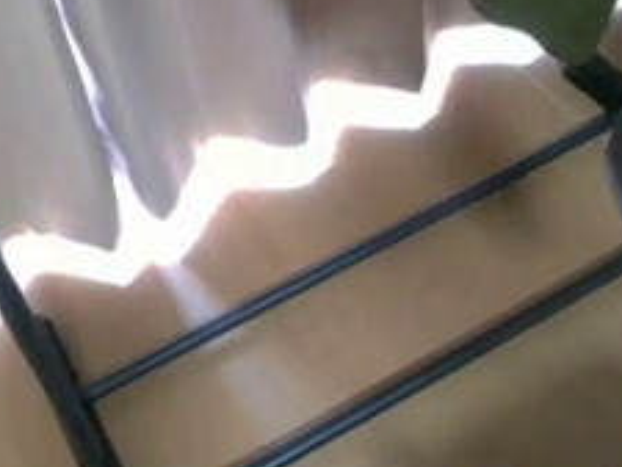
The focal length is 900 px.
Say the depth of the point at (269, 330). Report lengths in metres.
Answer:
0.975 metres
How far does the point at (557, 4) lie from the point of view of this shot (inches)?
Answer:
25.2 inches
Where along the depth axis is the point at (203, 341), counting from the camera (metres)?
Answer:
0.963 metres
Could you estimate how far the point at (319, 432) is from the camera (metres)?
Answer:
0.902 metres
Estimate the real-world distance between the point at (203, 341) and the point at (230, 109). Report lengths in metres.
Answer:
0.263 metres
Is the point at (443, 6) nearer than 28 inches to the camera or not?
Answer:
No
